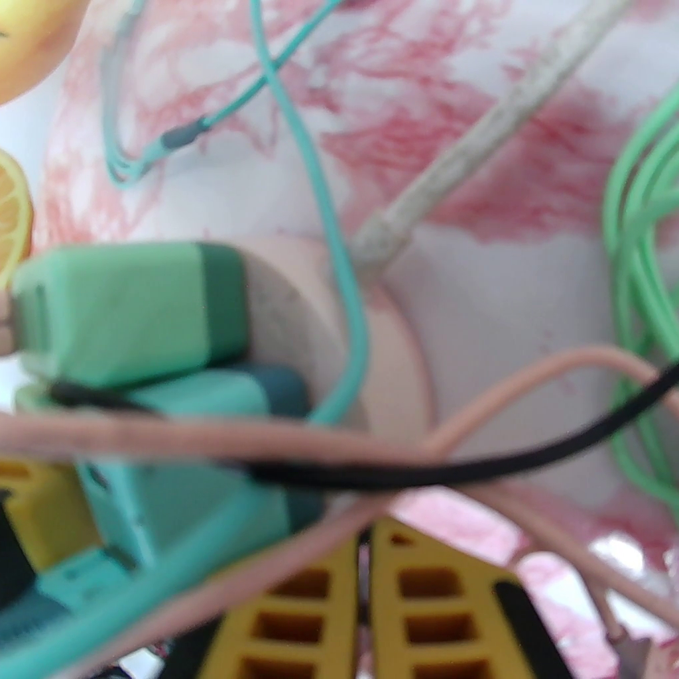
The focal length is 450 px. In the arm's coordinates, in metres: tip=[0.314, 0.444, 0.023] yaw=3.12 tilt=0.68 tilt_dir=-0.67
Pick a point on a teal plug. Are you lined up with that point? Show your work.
Teal plug: at (188, 477)
Where the gripper would land if it went straight down: (432, 495)
Error right in the image ≈ -0.014 m
Error up in the image ≈ 0.027 m
Image right, in the arm's axes = (cos(yaw), sin(yaw)) = (cos(3.12), sin(3.12)) = (-1.000, 0.022)
Image up, in the arm's axes = (-sin(yaw), cos(yaw)) = (-0.022, -1.000)
Move = error right * image right + error up * image up = -0.014 * (-1.000, 0.022) + 0.027 * (-0.022, -1.000) = (0.013, -0.027) m
Target = tip + move = (0.314, 0.444) + (0.013, -0.027) = (0.327, 0.417) m
Distance to move = sqrt(0.013^2 + (-0.027)^2) = 0.030 m
Lined up (within 0.02 m)? 0.030 >= 0.02, so no
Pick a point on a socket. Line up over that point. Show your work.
Socket: at (288, 298)
Where the gripper would land if it went straight down: (432, 495)
Error right in the image ≈ -0.019 m
Error up in the image ≈ 0.055 m
Image right, in the arm's axes = (cos(yaw), sin(yaw)) = (cos(3.12), sin(3.12)) = (-1.000, 0.022)
Image up, in the arm's axes = (-sin(yaw), cos(yaw)) = (-0.022, -1.000)
Move = error right * image right + error up * image up = -0.019 * (-1.000, 0.022) + 0.055 * (-0.022, -1.000) = (0.018, -0.055) m
Target = tip + move = (0.314, 0.444) + (0.018, -0.055) = (0.332, 0.389) m
Distance to move = sqrt(0.018^2 + (-0.055)^2) = 0.058 m
Lined up already (within 0.02 m)? 0.058 >= 0.02, so no
